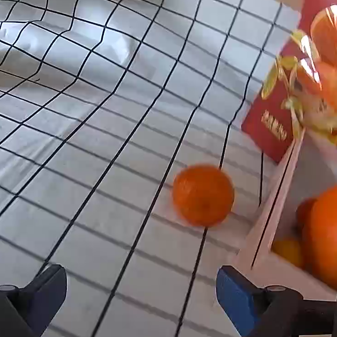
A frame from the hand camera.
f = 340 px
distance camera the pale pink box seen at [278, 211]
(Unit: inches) About 8.6 inches.
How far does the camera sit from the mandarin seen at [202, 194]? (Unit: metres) I'd say 0.253 metres.
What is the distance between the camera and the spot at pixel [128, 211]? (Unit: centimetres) I'd say 26.4 centimetres.
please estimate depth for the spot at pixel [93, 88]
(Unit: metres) It's 0.390 metres away.
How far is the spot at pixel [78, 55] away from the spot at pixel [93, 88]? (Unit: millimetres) Roughly 43 millimetres.
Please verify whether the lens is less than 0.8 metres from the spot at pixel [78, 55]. Yes
